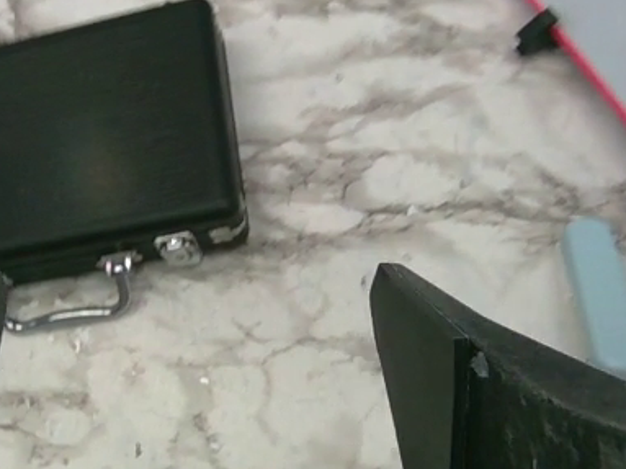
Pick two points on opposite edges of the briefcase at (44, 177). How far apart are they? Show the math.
Real size ≈ 24.2 cm
Edges: (11, 44), (81, 322)
Apparent size = sqrt((81 - 11)^2 + (322 - 44)^2) = 287 px
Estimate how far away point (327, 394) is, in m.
0.475
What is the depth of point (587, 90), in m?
0.532
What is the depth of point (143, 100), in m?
0.544
